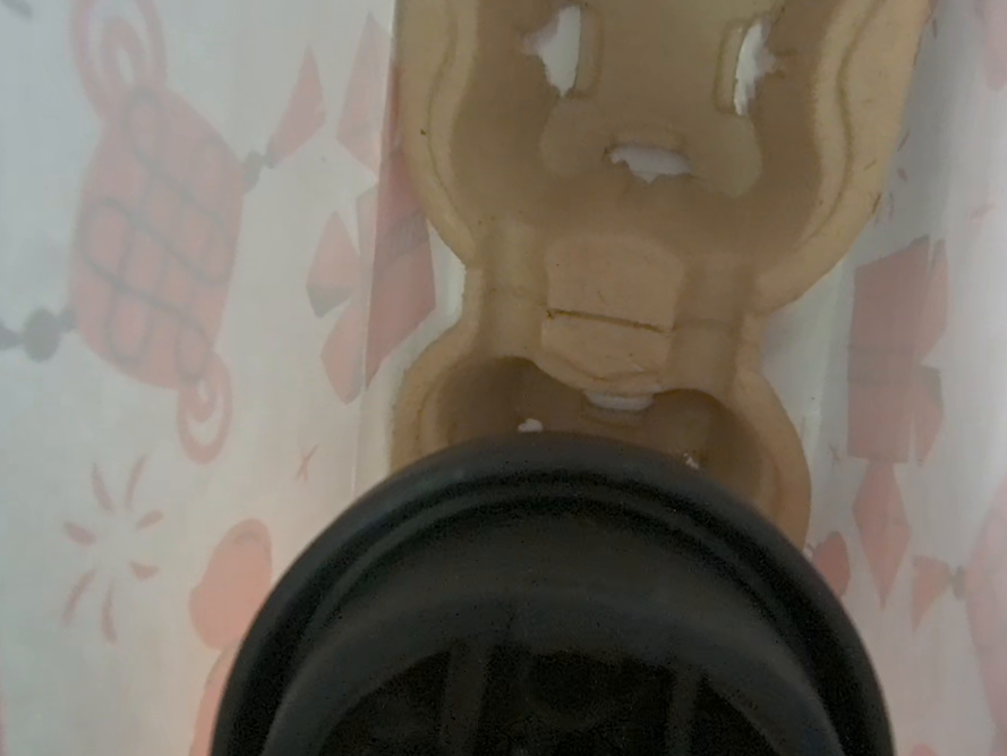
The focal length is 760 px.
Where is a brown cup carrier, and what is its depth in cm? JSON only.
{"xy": [632, 274], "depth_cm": 17.7}
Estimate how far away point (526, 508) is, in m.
0.092
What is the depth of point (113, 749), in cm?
10.4
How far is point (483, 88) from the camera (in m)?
0.172
